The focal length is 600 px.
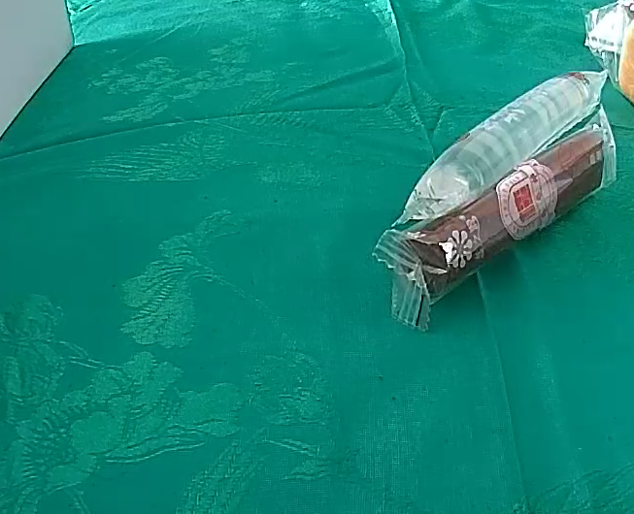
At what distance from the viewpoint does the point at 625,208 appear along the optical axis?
7.83 inches

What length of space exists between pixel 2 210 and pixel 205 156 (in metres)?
0.082

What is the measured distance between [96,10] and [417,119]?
0.316 meters

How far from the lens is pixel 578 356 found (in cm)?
14.6

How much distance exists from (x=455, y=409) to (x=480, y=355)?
19mm

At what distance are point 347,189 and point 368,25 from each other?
18.2cm

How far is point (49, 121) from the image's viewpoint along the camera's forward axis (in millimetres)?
270

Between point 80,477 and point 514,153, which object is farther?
point 514,153

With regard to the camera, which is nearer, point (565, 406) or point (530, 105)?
point (565, 406)

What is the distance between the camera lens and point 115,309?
16.5 centimetres

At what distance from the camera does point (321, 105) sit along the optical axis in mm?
257

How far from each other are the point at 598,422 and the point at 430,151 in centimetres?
12.6

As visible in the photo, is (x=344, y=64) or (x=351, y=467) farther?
(x=344, y=64)

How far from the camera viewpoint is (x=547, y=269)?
17.2 cm

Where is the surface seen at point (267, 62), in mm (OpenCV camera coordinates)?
(-26, -102, 301)

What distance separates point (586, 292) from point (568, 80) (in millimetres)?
121

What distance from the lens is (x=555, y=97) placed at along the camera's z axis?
0.739ft

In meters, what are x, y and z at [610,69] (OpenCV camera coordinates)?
(0.157, -0.113, 0.296)

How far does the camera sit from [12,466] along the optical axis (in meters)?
0.126

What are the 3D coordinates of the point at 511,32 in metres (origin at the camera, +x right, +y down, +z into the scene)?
(0.115, -0.145, 0.342)

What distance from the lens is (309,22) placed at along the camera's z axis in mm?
350

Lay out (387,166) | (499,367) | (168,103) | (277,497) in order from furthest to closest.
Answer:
(168,103) → (387,166) → (499,367) → (277,497)

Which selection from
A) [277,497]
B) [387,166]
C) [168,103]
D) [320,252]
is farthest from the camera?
[168,103]
